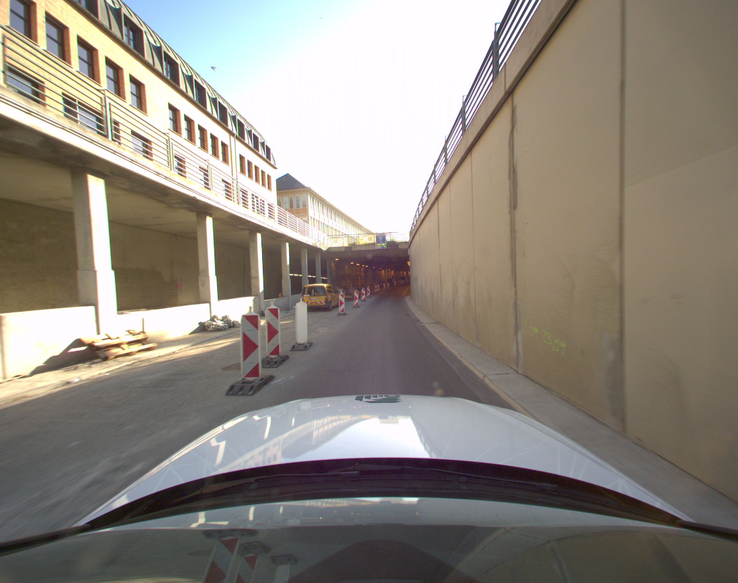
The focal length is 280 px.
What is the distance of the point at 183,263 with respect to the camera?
1573 cm

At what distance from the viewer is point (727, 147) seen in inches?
68.8

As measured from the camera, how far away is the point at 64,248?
994 cm

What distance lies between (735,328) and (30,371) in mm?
9453

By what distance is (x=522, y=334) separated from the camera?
4.41 metres

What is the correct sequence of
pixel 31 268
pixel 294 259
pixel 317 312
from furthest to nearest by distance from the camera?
1. pixel 294 259
2. pixel 317 312
3. pixel 31 268

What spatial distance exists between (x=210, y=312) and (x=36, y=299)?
16.7 ft

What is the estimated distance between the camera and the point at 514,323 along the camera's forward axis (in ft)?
15.4

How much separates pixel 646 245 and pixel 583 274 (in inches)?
29.9

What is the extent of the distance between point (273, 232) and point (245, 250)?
303 inches

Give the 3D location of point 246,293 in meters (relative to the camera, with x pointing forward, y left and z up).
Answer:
(22.51, 10.36, -0.25)

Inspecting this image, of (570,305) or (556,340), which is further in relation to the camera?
(556,340)

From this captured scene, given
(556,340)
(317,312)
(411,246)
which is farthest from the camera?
(411,246)

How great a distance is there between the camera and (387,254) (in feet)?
98.7

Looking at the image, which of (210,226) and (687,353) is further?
(210,226)

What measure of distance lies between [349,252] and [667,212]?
28085 mm

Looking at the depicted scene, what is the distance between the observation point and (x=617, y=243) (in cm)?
257

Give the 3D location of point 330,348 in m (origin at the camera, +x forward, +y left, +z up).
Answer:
(7.09, 1.12, -1.49)

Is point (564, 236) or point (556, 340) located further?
point (556, 340)

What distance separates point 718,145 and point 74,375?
881 centimetres

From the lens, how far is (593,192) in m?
2.82

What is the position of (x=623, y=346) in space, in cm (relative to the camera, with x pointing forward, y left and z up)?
(257, -231, -52)

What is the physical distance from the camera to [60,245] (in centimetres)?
983
